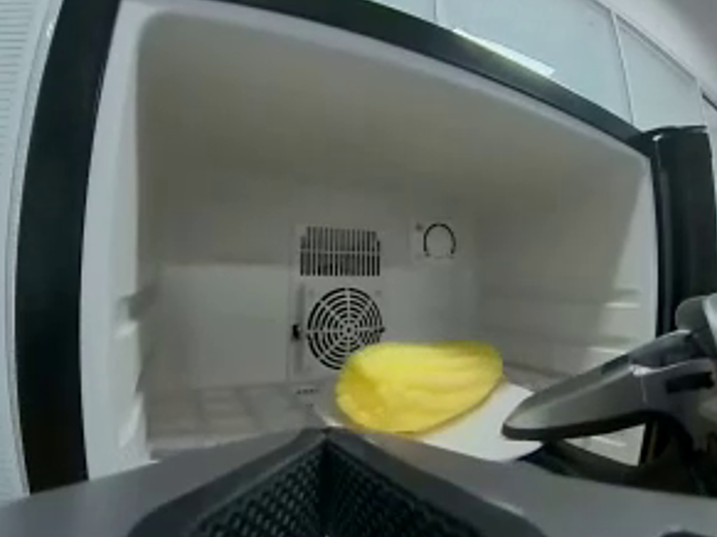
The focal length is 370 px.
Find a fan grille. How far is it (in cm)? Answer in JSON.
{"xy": [343, 323], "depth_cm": 35.9}
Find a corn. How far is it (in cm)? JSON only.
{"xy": [410, 390], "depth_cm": 19.8}
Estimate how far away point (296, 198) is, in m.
0.34
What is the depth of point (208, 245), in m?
0.31
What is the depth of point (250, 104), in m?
0.18
